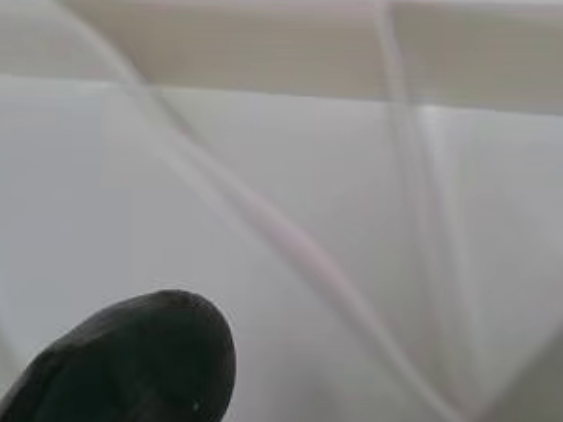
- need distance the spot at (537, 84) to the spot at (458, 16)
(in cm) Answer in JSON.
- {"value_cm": 2.0}
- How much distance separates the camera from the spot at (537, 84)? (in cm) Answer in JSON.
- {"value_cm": 14.6}
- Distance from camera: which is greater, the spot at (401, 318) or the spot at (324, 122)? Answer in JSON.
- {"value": "spot at (324, 122)"}
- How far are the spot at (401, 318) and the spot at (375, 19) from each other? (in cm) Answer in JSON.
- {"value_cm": 6.3}
